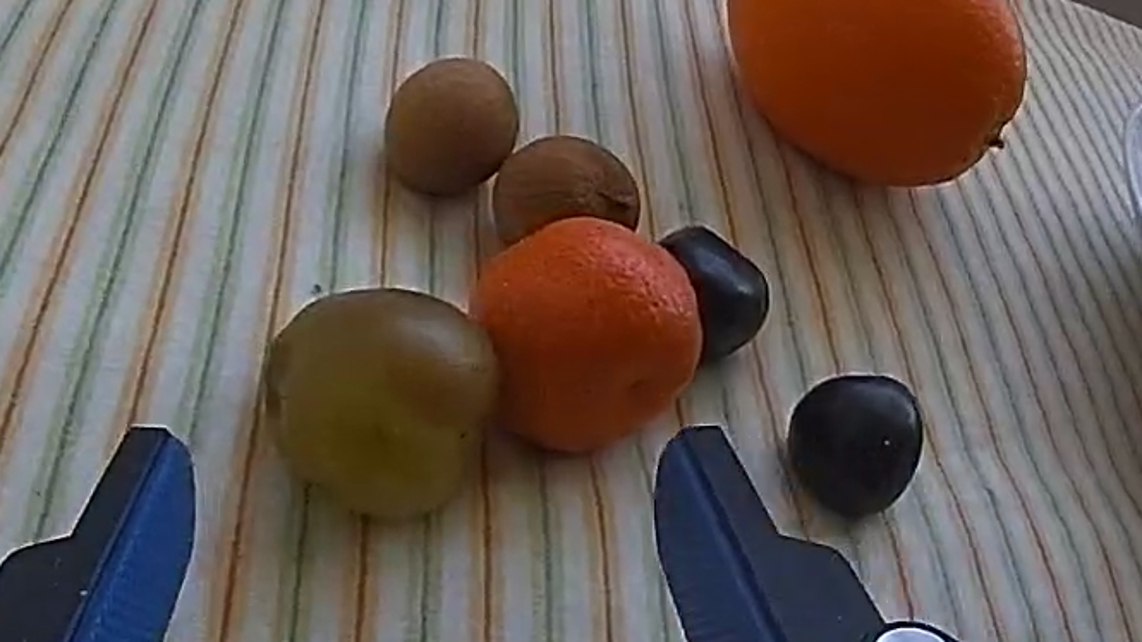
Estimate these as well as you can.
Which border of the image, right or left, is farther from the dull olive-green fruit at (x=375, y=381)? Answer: right
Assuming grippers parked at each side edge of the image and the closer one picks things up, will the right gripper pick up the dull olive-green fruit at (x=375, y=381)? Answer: no
